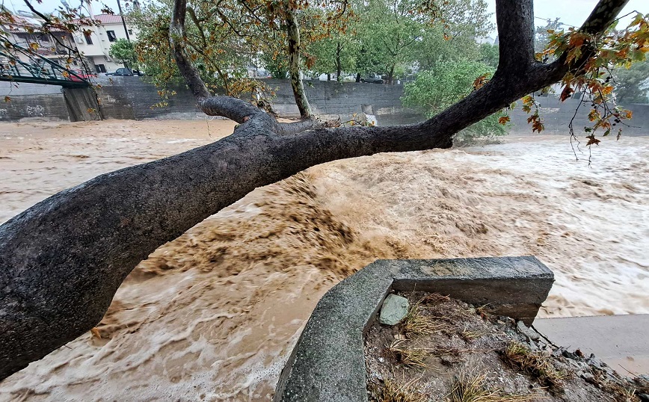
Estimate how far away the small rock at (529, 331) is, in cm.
235.2
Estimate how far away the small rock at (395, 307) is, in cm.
210.9
